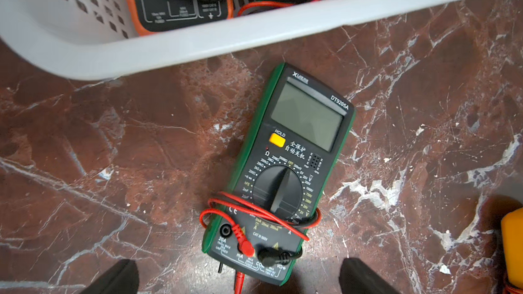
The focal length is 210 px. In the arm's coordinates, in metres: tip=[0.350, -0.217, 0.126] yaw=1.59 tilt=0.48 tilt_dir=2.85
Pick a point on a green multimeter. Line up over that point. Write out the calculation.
Green multimeter: pixel (281, 174)
Spot straight below the gripper: (224, 216)
Error right in the picture ~ 0.050 m
Error up in the picture ~ 0.029 m
Picture right, in the arm's axes = (cos(yaw), sin(yaw)) = (cos(1.59), sin(1.59)) = (-0.019, 1.000)
Picture up, in the arm's axes = (-sin(yaw), cos(yaw)) = (-1.000, -0.019)
Move = error right * picture right + error up * picture up = 0.050 * (-0.019, 1.000) + 0.029 * (-1.000, -0.019) = (-0.030, 0.049) m
New position = tip + move = (0.350, -0.217) + (-0.030, 0.049) = (0.320, -0.168) m
Distance to move = sqrt((-0.030)**2 + 0.049**2) = 0.057 m
Already lined up (within 0.02 m)? 0.057 >= 0.02, so no
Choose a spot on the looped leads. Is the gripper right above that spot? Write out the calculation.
Looped leads: pixel (251, 206)
Spot straight below the gripper: (224, 216)
Error right in the picture ~ 0.021 m
Error up in the picture ~ 0.008 m
Picture right, in the arm's axes = (cos(yaw), sin(yaw)) = (cos(1.59), sin(1.59)) = (-0.019, 1.000)
Picture up, in the arm's axes = (-sin(yaw), cos(yaw)) = (-1.000, -0.019)
Move = error right * picture right + error up * picture up = 0.021 * (-0.019, 1.000) + 0.008 * (-1.000, -0.019) = (-0.008, 0.021) m
New position = tip + move = (0.350, -0.217) + (-0.008, 0.021) = (0.342, -0.196) m
Distance to move = sqrt((-0.008)**2 + 0.021**2) = 0.022 m
Lined up (within 0.02 m)? 0.022 >= 0.02, so no
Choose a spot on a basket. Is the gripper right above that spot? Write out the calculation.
Basket: pixel (264, 31)
Spot straight below the gripper: (224, 216)
Error right in the picture ~ 0.014 m
Error up in the picture ~ 0.104 m
Picture right, in the arm's axes = (cos(yaw), sin(yaw)) = (cos(1.59), sin(1.59)) = (-0.019, 1.000)
Picture up, in the arm's axes = (-sin(yaw), cos(yaw)) = (-1.000, -0.019)
Move = error right * picture right + error up * picture up = 0.014 * (-0.019, 1.000) + 0.104 * (-1.000, -0.019) = (-0.104, 0.012) m
New position = tip + move = (0.350, -0.217) + (-0.104, 0.012) = (0.246, -0.205) m
Distance to move = sqrt((-0.104)**2 + 0.012**2) = 0.105 m
Lined up (within 0.02 m)? 0.105 >= 0.02, so no
